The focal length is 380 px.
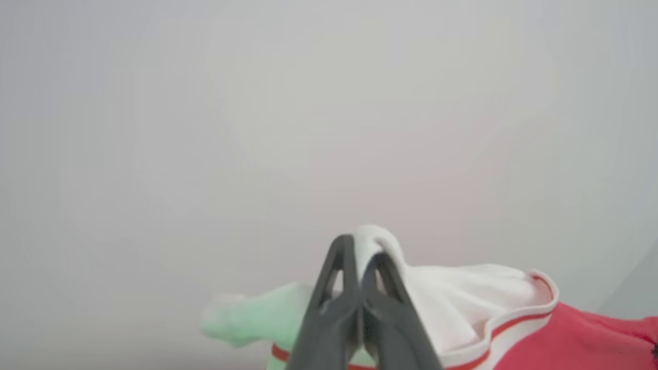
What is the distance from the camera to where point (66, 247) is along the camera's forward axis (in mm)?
304

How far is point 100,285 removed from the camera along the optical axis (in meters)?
0.323

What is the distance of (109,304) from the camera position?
1.086 ft

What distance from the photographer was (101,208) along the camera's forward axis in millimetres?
310

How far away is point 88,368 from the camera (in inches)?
13.71

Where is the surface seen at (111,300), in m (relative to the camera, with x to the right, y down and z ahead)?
(-0.181, 0.096, 0.330)

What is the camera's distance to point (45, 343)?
0.327m

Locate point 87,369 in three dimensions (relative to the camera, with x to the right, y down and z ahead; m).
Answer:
(-0.214, 0.164, 0.349)

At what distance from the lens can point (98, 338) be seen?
339mm

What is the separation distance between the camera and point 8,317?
1.018ft

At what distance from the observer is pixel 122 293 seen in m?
0.332

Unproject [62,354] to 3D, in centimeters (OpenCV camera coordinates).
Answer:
(-22.7, 14.4, 33.5)
